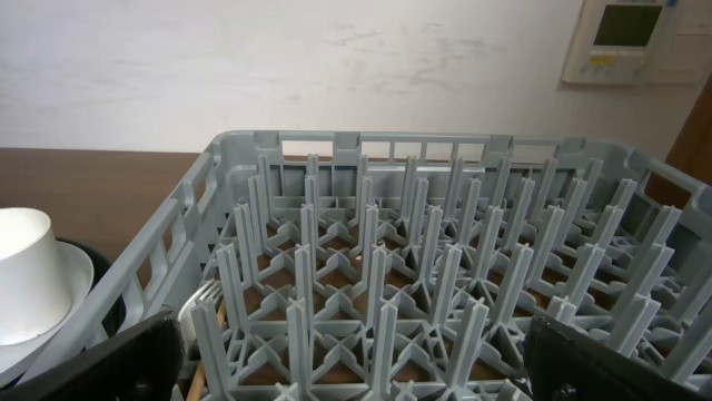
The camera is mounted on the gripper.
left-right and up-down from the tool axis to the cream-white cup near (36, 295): Left 22.2 centimetres, down 9.4 centimetres.
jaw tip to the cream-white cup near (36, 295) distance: 27.1 centimetres.
